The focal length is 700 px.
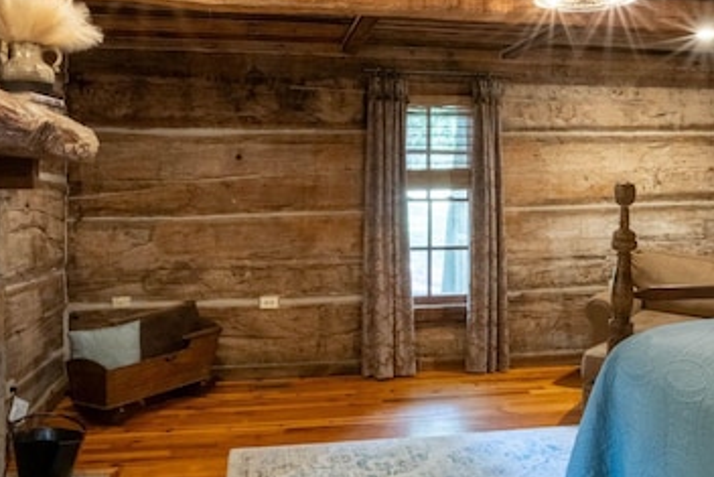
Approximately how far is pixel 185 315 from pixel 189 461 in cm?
132

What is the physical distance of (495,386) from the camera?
4663 millimetres

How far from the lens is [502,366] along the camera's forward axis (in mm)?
5030

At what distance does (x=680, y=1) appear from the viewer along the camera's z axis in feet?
11.6

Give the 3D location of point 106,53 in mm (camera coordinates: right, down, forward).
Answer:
(-1636, -1214, 4675)

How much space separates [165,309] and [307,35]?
6.44 feet

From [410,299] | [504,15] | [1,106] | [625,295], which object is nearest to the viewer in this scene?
[1,106]

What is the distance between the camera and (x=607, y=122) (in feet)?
17.2

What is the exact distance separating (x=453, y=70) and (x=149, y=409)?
3.02 meters

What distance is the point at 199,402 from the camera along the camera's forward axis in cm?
443

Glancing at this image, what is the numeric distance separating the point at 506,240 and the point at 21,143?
3862mm

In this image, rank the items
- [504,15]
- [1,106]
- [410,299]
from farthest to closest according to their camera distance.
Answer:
[410,299]
[504,15]
[1,106]

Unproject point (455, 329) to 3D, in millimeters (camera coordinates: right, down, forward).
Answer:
(728, 668, 5167)

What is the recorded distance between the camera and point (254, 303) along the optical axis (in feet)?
16.3

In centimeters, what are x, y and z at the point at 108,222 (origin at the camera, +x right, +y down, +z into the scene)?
(-165, -11, 478)

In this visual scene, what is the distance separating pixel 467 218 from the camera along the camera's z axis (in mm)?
5153

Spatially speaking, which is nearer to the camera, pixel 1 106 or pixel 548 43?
pixel 1 106

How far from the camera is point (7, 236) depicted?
10.5ft

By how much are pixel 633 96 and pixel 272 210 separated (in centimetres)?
287

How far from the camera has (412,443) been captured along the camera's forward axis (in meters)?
3.60

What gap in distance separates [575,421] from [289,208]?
234cm

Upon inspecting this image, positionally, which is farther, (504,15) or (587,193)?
(587,193)

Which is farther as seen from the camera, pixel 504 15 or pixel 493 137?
pixel 493 137
